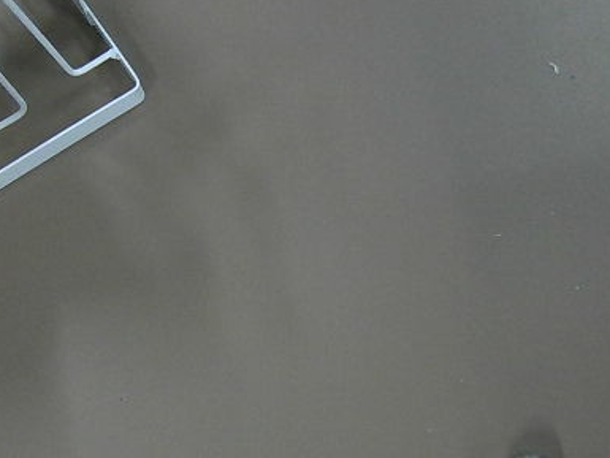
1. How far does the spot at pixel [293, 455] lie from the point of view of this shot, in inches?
14.0
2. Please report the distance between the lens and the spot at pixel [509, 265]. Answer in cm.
38.5
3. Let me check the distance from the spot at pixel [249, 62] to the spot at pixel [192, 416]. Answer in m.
0.195
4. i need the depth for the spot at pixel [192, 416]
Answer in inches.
14.2
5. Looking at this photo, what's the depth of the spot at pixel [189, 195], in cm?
39.5
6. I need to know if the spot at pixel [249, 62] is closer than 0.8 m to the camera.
yes
